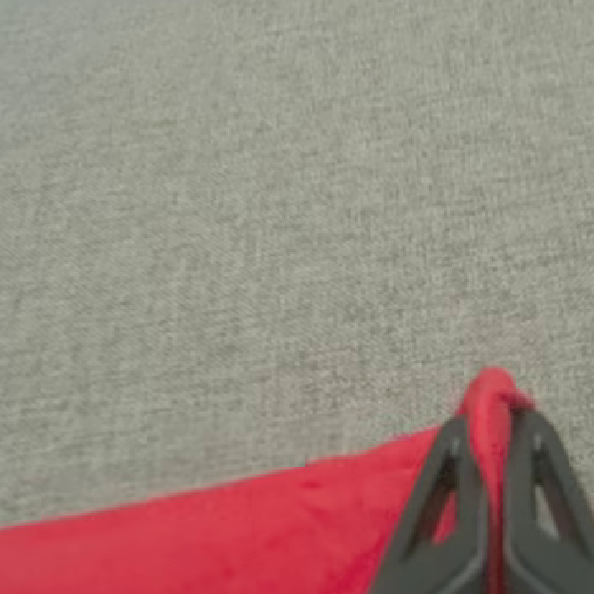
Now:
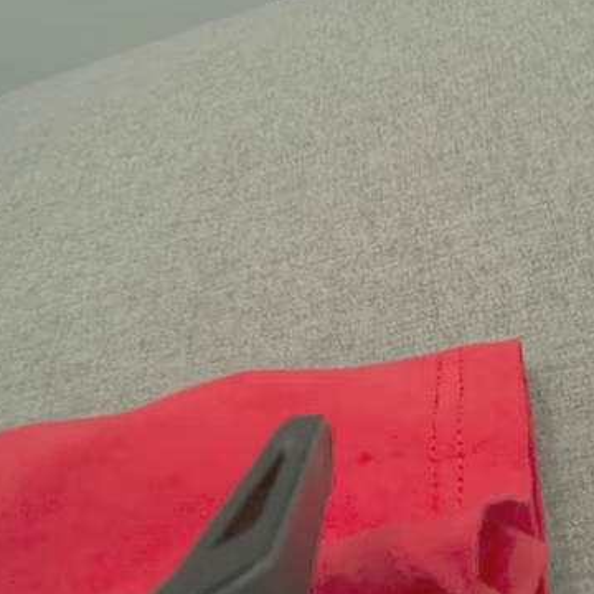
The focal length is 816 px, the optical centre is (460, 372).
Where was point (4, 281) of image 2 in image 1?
out of view
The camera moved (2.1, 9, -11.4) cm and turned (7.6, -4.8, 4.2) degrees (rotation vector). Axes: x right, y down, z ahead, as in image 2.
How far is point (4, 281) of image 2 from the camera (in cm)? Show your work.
Match in image 1: out of view, so can't triangulate
Depth by eye ≈ 25.7 cm
